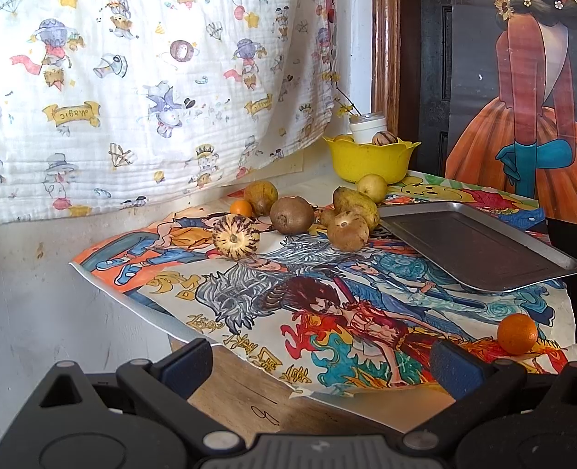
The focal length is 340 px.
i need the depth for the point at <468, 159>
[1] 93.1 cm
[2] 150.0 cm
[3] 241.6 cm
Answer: 1
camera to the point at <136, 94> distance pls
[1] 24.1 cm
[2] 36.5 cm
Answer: 2
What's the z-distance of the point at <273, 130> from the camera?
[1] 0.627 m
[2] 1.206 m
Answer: 1
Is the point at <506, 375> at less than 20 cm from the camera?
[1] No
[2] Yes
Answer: 2
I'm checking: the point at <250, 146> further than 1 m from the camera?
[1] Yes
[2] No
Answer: 2
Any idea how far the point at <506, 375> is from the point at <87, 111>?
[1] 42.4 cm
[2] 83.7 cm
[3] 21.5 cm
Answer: 1
